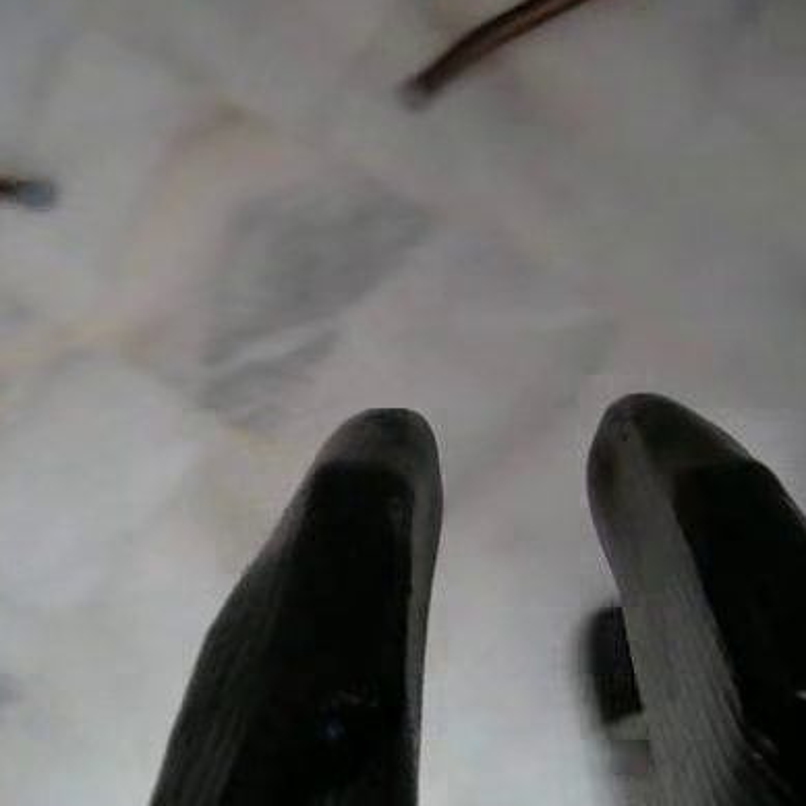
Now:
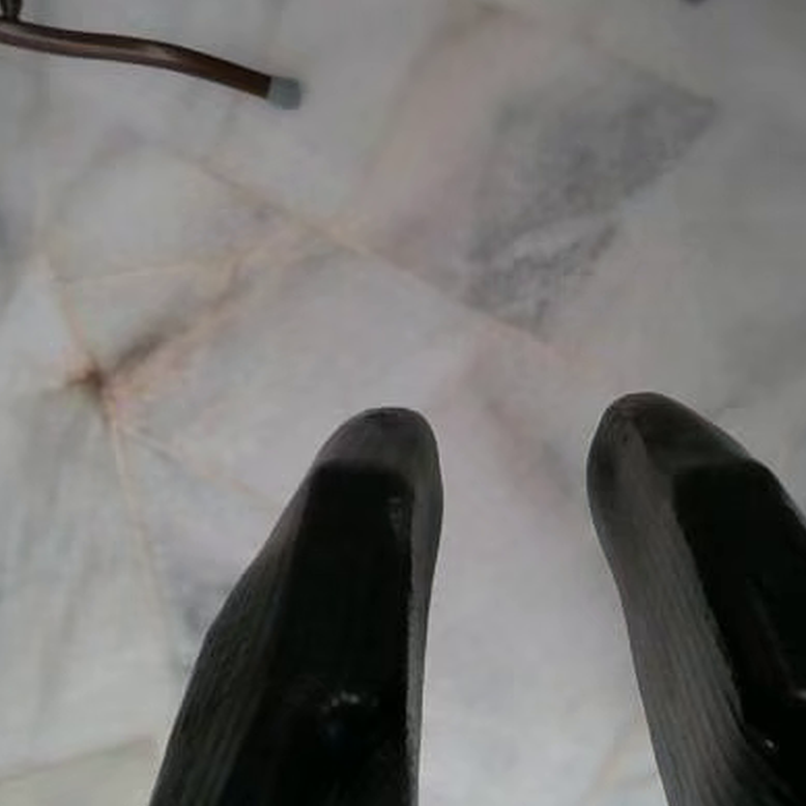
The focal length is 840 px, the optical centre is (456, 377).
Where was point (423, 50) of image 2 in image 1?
[170, 154]
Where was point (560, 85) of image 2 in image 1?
[291, 193]
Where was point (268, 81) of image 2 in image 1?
[15, 187]
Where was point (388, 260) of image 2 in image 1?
[129, 362]
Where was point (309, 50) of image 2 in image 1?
[66, 151]
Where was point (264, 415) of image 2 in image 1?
[15, 511]
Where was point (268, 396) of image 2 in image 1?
[19, 493]
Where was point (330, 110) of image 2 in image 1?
[82, 212]
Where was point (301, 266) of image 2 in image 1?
[51, 367]
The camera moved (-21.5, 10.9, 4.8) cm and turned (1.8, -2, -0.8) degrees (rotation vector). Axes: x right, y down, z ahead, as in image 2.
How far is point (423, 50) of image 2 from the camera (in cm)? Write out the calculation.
Same point in image 1: (170, 154)
Lens distortion: small
Without the rotation = (170, 154) rotated by (-1.8, 2, 0.8) degrees = (207, 181)
Shift in x = 207 − 423 = -216 px
Pixels from centre = 207 − 456 = -249 px
Depth = (focal length × move right − pixels from centre × move ahead) / shift = (840 × (-21.5) − (-249) × 4.8) / (-216) = (-18060 − (-1195.2)) / (-216) = -16864.8 / (-216) = 78.1 cm
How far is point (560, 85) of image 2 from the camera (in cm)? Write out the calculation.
Same point in image 1: (291, 193)
Lens distortion: small
Without the rotation = (291, 193) rotated by (-1.8, 2, 0.8) degrees = (325, 219)
Shift in x = 325 − 560 = -235 px
Pixels from centre = 325 − 456 = -131 px
Depth = (focal length × move right − pixels from centre × move ahead) / shift = (840 × (-21.5) − (-131) × 4.8) / (-235) = (-18060 − (-628.8)) / (-235) = -17431.2 / (-235) = 74.2 cm
